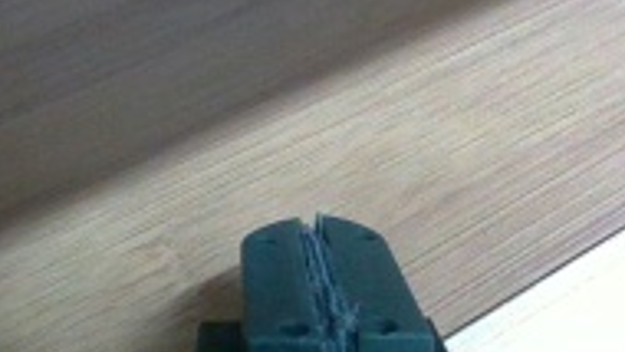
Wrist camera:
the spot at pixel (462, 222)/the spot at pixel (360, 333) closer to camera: the spot at pixel (360, 333)
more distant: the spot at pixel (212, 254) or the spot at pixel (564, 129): the spot at pixel (564, 129)
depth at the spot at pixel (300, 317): 77 mm
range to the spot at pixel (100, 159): 136 mm
